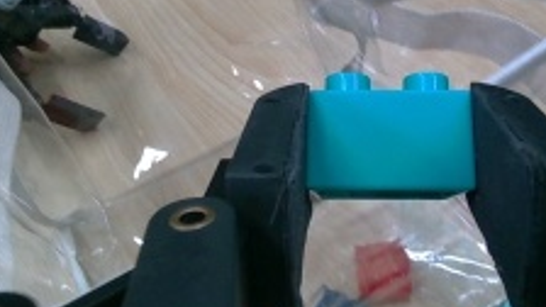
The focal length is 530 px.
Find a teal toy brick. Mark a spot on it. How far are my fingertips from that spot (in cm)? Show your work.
Where the fingertips would meet: at (384, 128), depth ≈ 11.2 cm
Teal toy brick: at (388, 135), depth ≈ 9.2 cm
Ahead = object depth - fingertip depth = 9.2 - 11.2 = -2.0 cm
Right of the fingertips ≈ -0.1 cm
Down from the fingertips ≈ 0.0 cm
Straight-line distance = √(ahead² + right² + down²) = √((-2.0)² + (-0.1)² + 0.0²) = 2.0 cm
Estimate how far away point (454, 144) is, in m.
0.093
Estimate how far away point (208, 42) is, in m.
0.463
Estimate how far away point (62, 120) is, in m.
0.385
